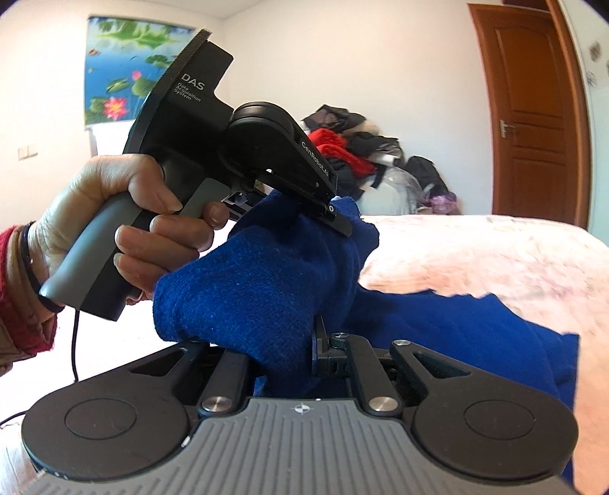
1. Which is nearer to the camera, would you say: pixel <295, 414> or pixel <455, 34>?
Pixel <295, 414>.
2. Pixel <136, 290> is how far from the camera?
About 141 mm.
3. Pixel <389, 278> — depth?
About 408 mm.
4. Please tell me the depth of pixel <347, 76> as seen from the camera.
About 2148 mm.
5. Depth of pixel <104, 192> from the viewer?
About 129 mm.
